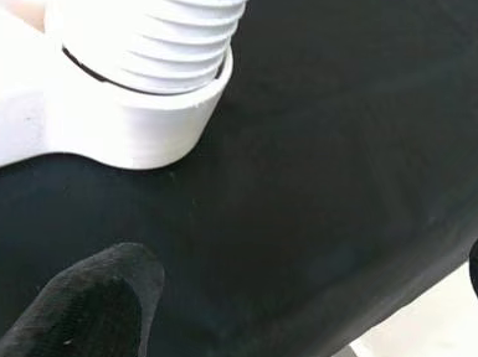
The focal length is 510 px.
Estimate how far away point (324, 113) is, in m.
0.270
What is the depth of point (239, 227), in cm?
21.7
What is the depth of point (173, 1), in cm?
15.0
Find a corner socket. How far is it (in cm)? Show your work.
Pixel: (138, 117)
Endpoints: (45, 113), (214, 108)
Size in pixels = sqrt((214 - 45)**2 + (113 - 108)**2) = 169 px
Physical size ~ 6.3 cm
Distance = focal length * physical size / size in pixels = 510 * 6.3 / 169 = 19.0 cm
